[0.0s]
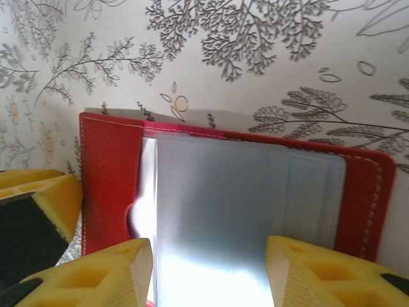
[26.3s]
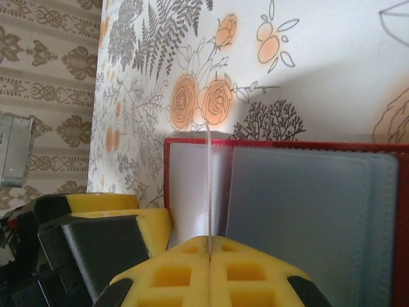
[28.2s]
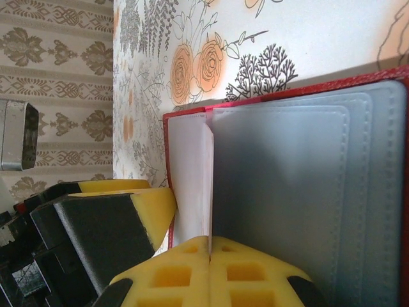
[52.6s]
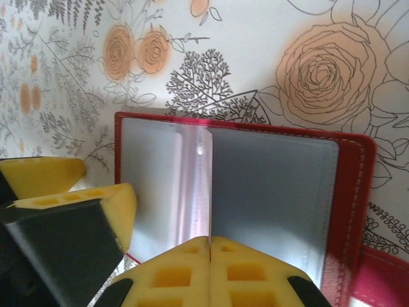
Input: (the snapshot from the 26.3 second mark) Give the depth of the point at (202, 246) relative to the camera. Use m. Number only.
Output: 0.081
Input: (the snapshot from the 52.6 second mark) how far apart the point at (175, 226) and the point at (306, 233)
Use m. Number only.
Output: 0.076
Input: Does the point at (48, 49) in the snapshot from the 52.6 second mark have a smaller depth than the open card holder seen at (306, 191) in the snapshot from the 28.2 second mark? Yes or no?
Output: no
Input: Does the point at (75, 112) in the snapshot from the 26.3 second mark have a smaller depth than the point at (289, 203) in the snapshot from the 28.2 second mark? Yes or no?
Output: no
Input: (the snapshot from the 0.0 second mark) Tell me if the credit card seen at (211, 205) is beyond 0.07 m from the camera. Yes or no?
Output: yes
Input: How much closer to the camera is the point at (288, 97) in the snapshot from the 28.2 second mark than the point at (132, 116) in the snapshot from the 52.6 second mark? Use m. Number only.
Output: 0.091
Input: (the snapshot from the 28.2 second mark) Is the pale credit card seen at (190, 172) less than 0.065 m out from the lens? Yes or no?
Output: no
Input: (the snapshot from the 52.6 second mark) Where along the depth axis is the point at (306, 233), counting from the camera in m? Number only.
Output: 0.099
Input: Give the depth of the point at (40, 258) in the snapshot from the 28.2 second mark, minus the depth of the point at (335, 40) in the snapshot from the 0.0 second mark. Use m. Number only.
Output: 0.040
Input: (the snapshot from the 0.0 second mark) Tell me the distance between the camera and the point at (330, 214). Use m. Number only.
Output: 0.085
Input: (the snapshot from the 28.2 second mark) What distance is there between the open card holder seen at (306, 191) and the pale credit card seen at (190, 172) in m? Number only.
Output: 0.076
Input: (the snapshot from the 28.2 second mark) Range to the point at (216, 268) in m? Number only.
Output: 0.068
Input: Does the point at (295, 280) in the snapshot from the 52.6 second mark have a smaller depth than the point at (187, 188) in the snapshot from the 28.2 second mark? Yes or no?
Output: yes
